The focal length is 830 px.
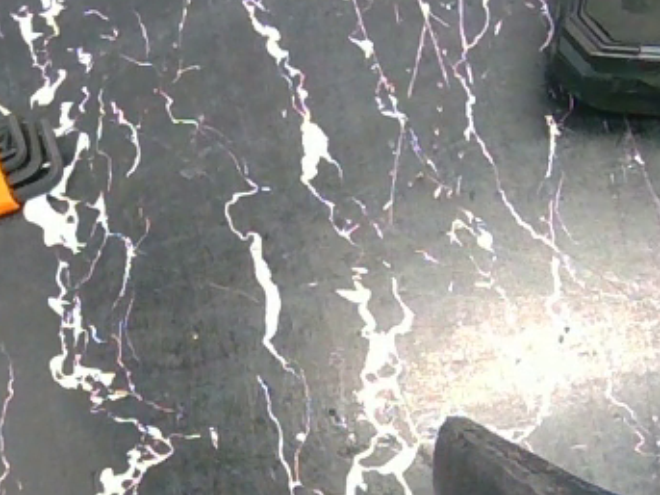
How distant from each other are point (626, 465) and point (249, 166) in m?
0.20

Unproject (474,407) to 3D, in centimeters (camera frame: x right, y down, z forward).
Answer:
(5.7, 6.5, 34.3)

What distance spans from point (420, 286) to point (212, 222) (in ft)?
0.31

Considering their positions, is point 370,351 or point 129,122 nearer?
point 370,351

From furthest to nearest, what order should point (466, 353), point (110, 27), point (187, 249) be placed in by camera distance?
point (110, 27), point (187, 249), point (466, 353)

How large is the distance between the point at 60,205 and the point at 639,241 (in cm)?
25.2

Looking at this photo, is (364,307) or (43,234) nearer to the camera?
(364,307)

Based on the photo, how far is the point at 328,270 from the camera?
364mm

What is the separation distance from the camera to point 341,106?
387mm

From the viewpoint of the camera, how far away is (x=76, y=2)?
0.42 meters

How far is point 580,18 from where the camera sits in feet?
1.09

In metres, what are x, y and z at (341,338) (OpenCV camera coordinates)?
(0.004, 0.039, 0.355)

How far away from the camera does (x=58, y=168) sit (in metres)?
0.39

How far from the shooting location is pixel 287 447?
1.128 ft

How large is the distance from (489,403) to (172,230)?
156 mm

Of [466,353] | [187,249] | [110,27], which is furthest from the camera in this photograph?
[110,27]

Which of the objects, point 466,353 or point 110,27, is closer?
point 466,353

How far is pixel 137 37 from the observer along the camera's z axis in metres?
0.41

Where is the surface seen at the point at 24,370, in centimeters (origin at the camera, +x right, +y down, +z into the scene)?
(-14.0, 5.6, 36.3)

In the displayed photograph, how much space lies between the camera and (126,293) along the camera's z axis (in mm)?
370

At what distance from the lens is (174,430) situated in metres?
0.35

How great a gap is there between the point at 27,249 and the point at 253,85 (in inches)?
5.13

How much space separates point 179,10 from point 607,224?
218mm
